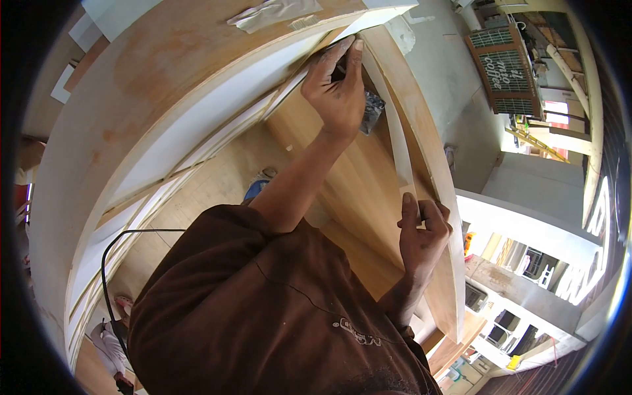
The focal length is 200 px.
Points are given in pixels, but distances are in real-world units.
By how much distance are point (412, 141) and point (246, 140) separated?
1.059 metres

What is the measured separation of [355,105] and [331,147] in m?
0.071

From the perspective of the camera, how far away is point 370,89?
0.842ft

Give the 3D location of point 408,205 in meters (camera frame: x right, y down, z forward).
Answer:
(0.119, 0.016, 0.271)

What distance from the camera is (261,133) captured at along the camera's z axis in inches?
44.04

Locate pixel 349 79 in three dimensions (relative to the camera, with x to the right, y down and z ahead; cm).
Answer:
(3.3, -14.9, 23.2)

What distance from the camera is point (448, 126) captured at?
2.011 m

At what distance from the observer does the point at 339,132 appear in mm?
273

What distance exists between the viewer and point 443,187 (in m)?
0.307

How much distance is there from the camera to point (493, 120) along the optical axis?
2306 mm

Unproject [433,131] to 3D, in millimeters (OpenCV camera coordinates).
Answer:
(172, -100, 273)

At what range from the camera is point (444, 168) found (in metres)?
0.298

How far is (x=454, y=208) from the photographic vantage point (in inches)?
13.46

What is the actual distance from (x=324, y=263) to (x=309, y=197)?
143 millimetres

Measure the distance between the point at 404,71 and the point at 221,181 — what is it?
1.160m

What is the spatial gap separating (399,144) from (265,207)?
8.84 inches

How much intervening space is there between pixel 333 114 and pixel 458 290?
0.605 m

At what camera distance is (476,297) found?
1.947 m
